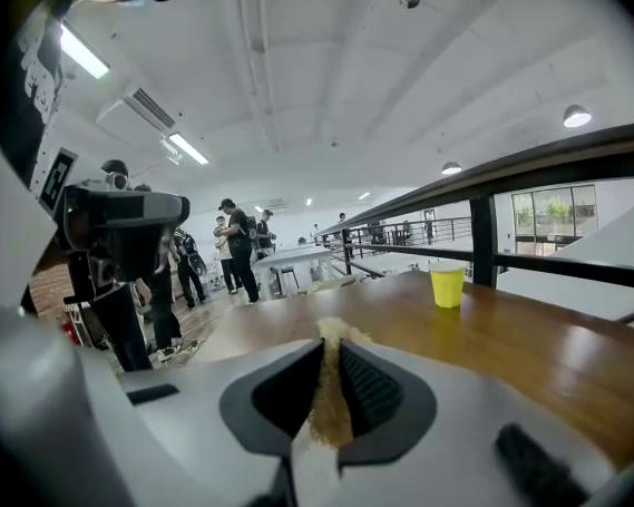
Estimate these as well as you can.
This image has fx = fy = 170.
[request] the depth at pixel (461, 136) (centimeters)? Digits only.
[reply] 300.1
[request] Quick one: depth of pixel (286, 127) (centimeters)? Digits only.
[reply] 323.0
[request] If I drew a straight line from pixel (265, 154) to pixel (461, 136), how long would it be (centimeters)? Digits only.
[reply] 524.3
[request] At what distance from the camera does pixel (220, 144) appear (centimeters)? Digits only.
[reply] 321.5
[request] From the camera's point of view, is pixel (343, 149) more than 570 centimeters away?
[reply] No
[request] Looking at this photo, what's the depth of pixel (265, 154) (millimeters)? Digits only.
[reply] 3783
